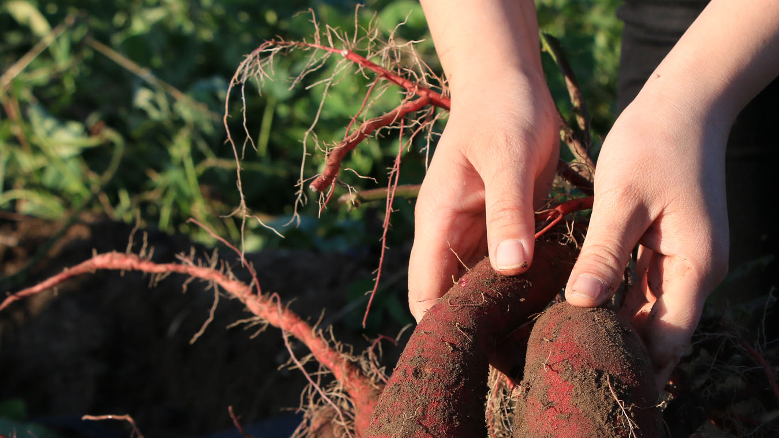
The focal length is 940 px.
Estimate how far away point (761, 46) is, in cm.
34.0
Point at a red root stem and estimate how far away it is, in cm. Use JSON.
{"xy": [250, 300], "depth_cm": 43.6}
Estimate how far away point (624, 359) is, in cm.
32.1
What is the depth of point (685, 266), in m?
0.336
